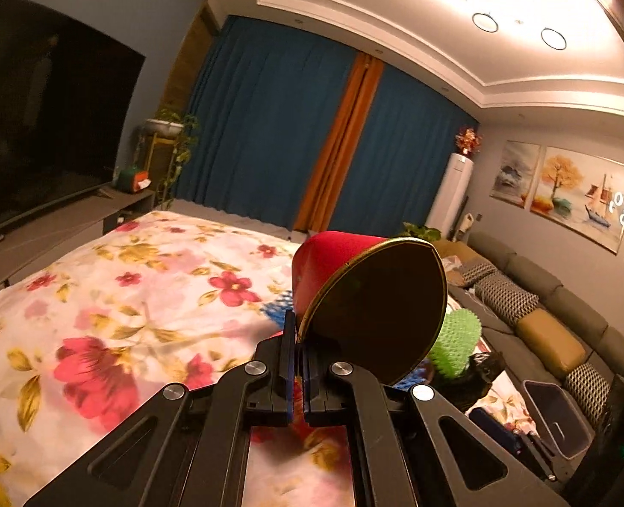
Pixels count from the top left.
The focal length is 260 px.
### Please tell me the depth of the point at <117, 127> as seen from the camera. Reply in plain English.
By my estimate, the point at <117, 127> is 1.03 m from the camera.

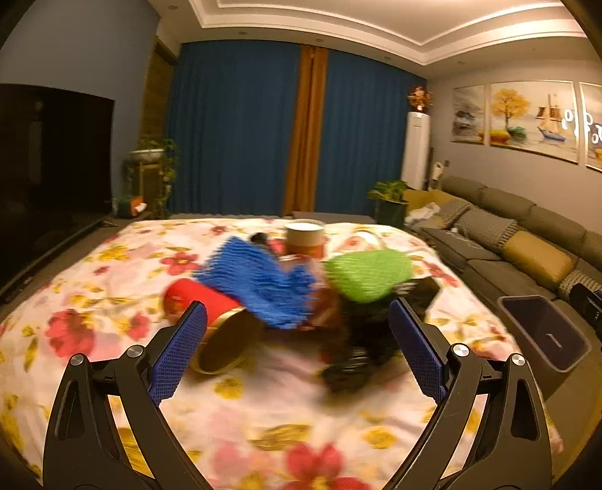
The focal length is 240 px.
### Please tell me the depth of the point at <363, 277> as seen from the camera. Reply in plain English.
By my estimate, the point at <363, 277> is 0.20 m from the camera.

